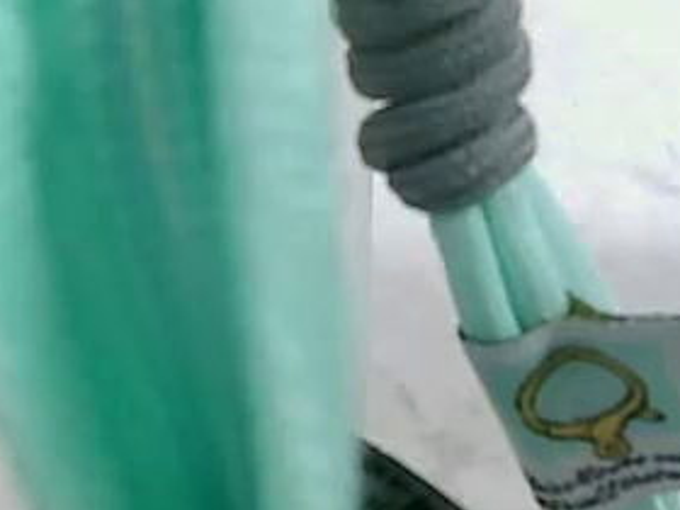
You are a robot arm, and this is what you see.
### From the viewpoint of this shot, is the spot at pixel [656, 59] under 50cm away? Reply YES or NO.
YES

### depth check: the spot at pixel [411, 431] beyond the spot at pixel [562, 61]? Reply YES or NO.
NO

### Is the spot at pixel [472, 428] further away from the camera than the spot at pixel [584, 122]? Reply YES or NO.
NO

